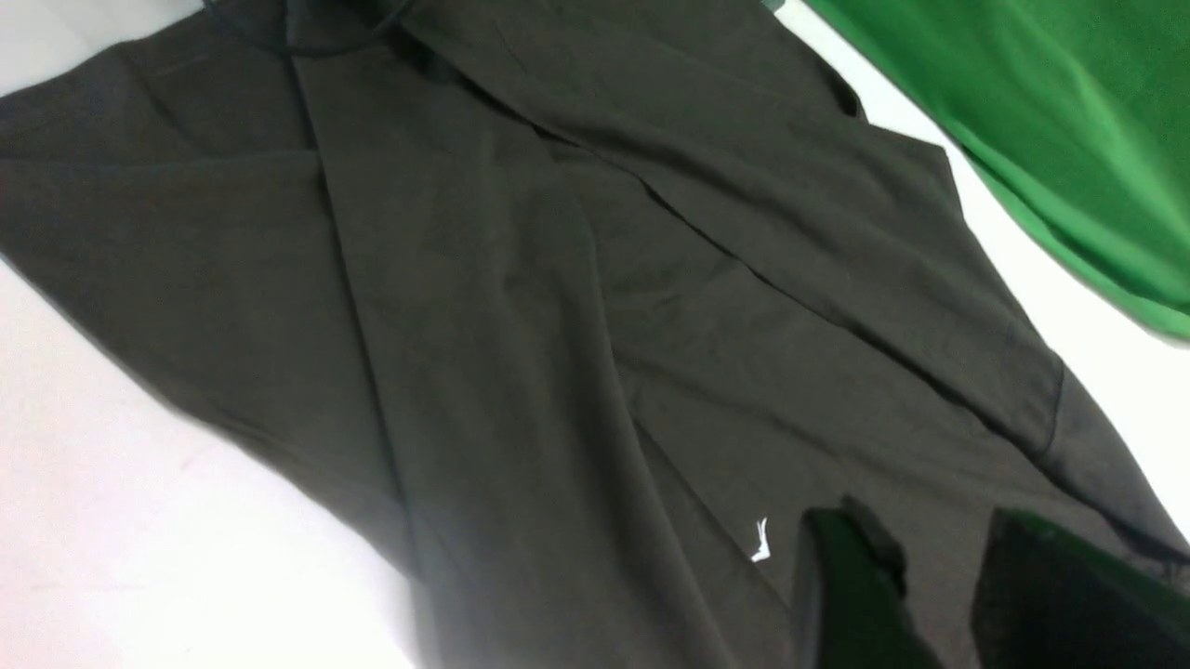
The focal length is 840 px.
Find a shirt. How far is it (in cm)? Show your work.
Location: (559, 325)
Opposite edges: (85, 334), (1039, 334)
Apparent span = 1039 - 85 = 954 px
Physical span ~ 57.3 cm
Distance = focal length * physical span / apparent span = 840 * 57.3 / 954 = 50.5 cm
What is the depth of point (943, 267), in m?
0.58
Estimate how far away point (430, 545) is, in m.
0.42
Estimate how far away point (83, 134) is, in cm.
45.0
